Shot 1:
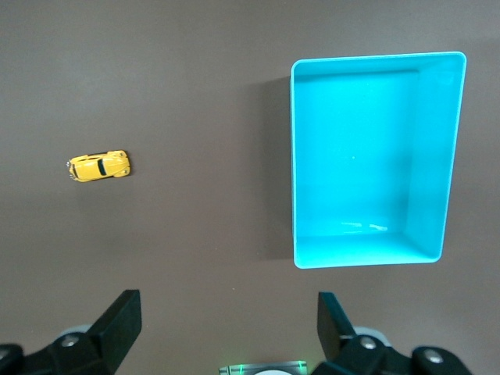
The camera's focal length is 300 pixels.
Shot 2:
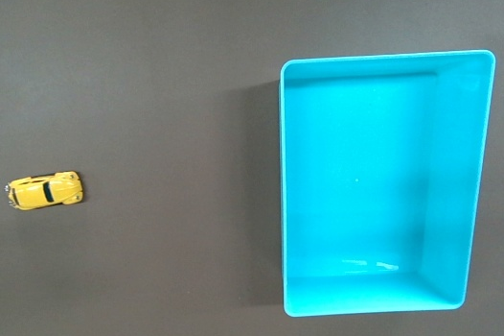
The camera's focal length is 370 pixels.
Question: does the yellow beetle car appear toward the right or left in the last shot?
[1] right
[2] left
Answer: 2

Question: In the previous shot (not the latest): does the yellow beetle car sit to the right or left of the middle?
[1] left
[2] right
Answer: 1

